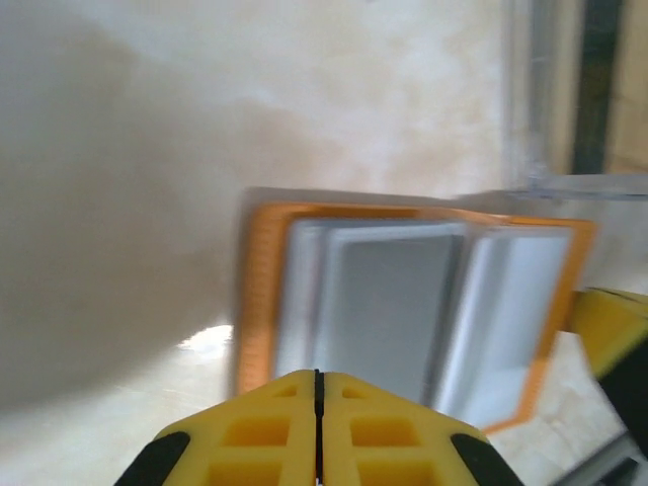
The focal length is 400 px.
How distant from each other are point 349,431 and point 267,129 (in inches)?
2.78

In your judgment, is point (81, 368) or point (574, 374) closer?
point (81, 368)

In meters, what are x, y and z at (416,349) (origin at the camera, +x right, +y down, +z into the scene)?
(0.034, 0.035, 0.134)

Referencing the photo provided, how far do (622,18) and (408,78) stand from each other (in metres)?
0.077

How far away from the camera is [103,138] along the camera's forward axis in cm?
8.0

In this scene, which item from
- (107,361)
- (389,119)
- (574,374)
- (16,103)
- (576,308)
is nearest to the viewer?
(16,103)

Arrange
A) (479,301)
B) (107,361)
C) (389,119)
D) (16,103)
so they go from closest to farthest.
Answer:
(16,103) < (107,361) < (389,119) < (479,301)

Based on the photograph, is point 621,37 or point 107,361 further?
point 621,37

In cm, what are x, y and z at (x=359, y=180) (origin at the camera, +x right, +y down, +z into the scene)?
(1.3, -2.0, 11.9)

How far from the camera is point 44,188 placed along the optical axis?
0.077 meters

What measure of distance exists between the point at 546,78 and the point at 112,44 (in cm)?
14.7

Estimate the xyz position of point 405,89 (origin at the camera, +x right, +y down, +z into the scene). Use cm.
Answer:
(2.6, -4.7, 11.9)

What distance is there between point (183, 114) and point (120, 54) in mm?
16

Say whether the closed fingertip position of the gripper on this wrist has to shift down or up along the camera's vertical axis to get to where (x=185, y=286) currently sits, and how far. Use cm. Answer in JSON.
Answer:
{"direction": "up", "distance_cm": 2.4}

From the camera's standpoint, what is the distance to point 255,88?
0.094m

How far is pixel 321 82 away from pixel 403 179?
4.2 centimetres

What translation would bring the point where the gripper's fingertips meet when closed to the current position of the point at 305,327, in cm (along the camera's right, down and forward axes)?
(-0.4, -1.1, 2.0)

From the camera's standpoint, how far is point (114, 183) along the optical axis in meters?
0.084

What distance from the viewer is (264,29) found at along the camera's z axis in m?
0.092

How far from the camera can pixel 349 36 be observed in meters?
0.104

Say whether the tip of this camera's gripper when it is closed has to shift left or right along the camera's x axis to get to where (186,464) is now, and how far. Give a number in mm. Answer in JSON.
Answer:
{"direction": "left", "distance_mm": 19}

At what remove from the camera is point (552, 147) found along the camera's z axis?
0.521 feet

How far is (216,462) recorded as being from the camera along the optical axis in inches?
2.25

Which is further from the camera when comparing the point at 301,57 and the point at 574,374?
the point at 574,374

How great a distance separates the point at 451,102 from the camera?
0.429 feet

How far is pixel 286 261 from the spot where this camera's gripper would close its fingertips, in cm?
3.4
